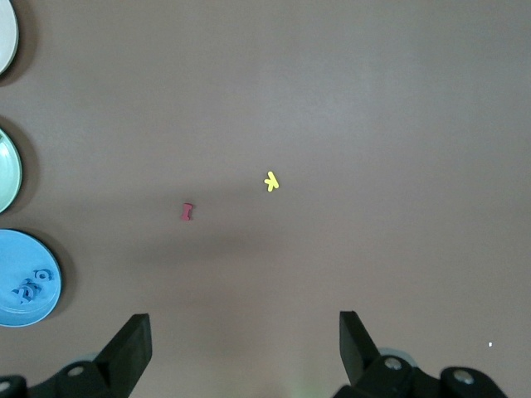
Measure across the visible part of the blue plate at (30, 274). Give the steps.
Real size ≈ 17.4 cm
Edges: (30, 236), (30, 324)
Size in pixels = 324 - 236 = 88 px
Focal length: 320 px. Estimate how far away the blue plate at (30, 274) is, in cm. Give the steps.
Depth = focal length · real size / size in pixels = 320 · 17.4 / 88 = 63.3 cm
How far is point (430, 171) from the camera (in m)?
0.589
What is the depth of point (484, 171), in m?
0.588
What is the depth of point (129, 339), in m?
0.125
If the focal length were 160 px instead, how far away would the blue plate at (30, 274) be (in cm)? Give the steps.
Depth = focal length · real size / size in pixels = 160 · 17.4 / 88 = 31.6 cm
